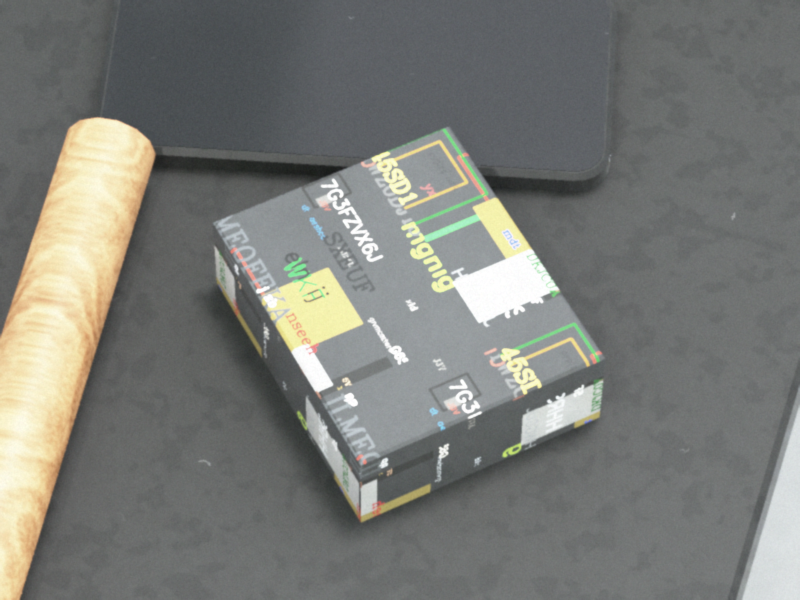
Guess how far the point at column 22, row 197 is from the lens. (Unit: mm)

917 mm

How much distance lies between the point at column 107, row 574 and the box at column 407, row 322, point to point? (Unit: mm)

100 mm

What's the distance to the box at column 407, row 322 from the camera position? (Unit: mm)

859 mm

